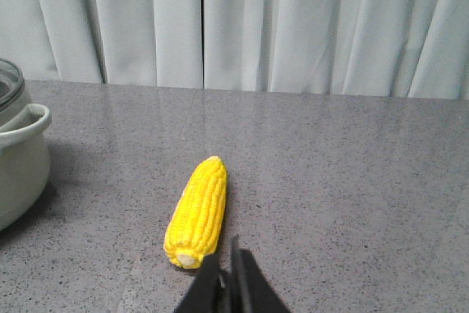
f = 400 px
Q: To center the gripper on the corn at [193, 231], go left or right?
A: Left
Q: Euclidean distance, fingertips → the pot at [5, 158], in inches?
A: About 13.7 inches
Q: How far away from the viewer does the corn at [193, 231] sit, in inches?
A: About 15.0 inches
